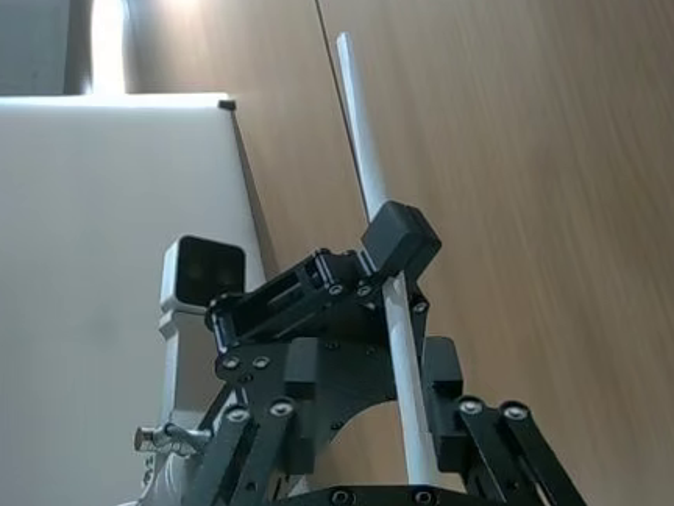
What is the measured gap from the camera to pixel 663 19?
31.0cm

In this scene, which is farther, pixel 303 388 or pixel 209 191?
pixel 209 191

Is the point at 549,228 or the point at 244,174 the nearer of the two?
the point at 549,228

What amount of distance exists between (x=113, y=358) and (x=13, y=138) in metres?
0.313

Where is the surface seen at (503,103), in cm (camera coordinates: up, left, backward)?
(10.2, -11.4, -41.8)

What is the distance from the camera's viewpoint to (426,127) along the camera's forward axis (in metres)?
0.494

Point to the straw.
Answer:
[358, 121]

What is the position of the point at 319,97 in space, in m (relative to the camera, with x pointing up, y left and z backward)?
(0.165, 0.019, -0.648)

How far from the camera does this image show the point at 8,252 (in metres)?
0.757

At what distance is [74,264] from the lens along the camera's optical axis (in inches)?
30.49

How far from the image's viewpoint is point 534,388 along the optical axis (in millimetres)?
449

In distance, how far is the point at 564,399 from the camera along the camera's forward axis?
42.9 centimetres

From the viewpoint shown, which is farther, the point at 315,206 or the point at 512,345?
the point at 315,206

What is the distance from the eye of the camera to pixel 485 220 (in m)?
0.458

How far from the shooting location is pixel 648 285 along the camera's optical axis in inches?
13.71

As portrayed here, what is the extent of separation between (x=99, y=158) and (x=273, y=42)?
282 mm

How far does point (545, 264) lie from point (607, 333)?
0.057 meters

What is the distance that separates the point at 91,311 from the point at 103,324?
22mm
